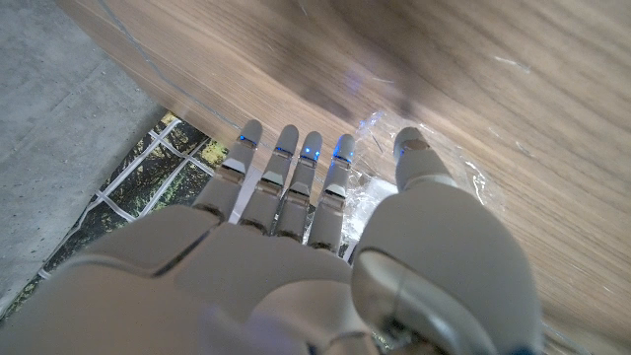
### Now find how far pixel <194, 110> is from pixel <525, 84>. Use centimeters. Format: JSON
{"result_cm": 53}

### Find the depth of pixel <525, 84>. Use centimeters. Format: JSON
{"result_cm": 9}

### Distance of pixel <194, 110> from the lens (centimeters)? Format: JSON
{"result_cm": 47}

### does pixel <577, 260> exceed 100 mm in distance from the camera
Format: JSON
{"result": true}

